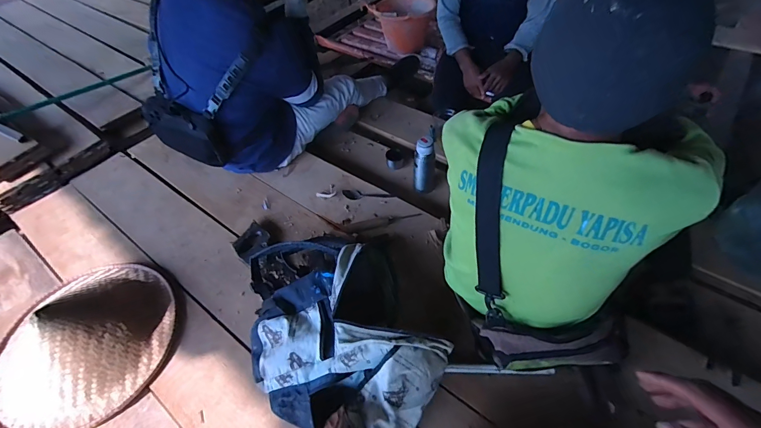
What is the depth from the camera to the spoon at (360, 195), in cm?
112.9
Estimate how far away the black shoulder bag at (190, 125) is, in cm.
104.2
